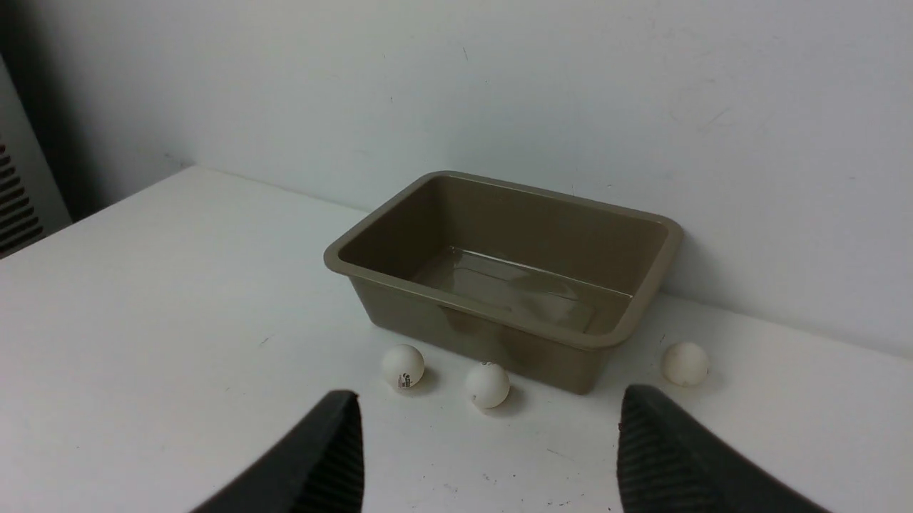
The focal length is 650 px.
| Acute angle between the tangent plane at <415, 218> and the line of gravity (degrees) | 12 deg |
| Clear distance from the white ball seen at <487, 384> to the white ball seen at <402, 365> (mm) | 47 millimetres |
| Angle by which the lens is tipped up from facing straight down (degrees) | 58 deg |
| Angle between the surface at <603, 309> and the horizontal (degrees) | 0 deg |
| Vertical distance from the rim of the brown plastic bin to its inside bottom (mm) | 91 millimetres |
